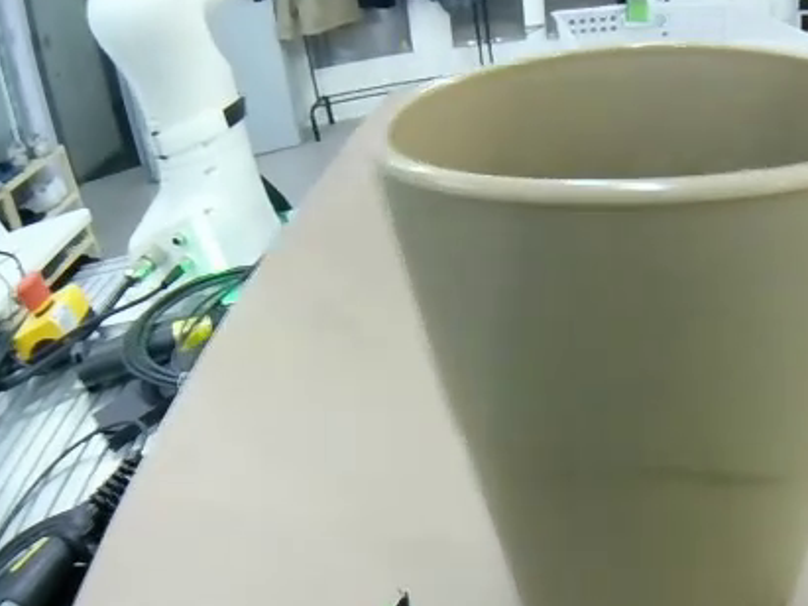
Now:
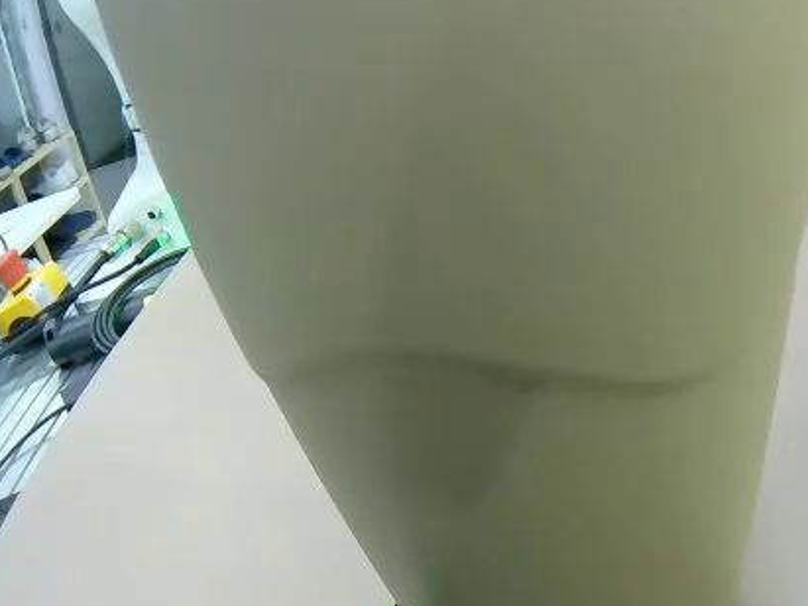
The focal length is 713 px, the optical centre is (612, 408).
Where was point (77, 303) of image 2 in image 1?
[101, 327]
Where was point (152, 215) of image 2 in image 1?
[176, 241]
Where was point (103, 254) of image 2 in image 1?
[127, 279]
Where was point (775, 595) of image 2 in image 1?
out of view
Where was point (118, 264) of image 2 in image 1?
[144, 289]
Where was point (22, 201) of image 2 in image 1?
[16, 217]
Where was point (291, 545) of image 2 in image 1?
[415, 561]
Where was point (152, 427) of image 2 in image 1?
[249, 456]
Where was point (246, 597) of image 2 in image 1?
out of view
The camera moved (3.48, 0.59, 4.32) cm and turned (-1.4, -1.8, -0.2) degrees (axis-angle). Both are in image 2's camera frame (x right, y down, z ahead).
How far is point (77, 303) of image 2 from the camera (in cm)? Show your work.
In image 1: (101, 327)
Lens distortion: too large to triangulate
Estimated depth ≈ 57.9 cm
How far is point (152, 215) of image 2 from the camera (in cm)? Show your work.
In image 1: (176, 241)
Lens distortion: too large to triangulate
Estimated depth ≈ 62.6 cm
